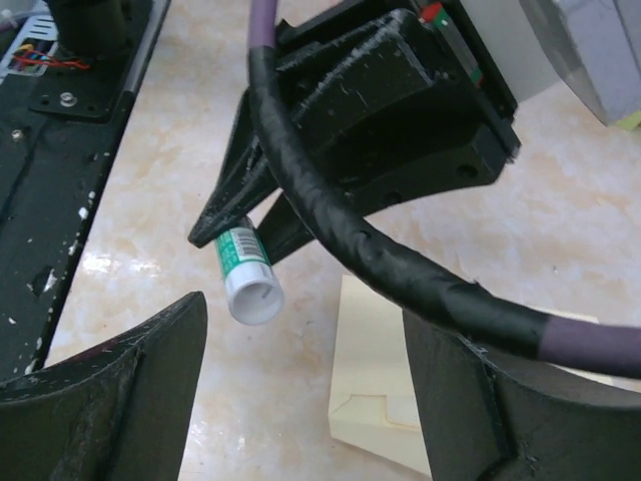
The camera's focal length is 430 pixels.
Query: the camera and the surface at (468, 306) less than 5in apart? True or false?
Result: True
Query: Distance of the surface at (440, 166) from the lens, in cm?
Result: 15.7cm.
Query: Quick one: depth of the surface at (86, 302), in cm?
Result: That's 31.0cm.
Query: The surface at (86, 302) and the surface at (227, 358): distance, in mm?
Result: Best guess: 111mm.
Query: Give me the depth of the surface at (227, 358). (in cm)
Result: Roughly 30.5cm.
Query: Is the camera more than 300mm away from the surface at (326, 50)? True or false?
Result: False
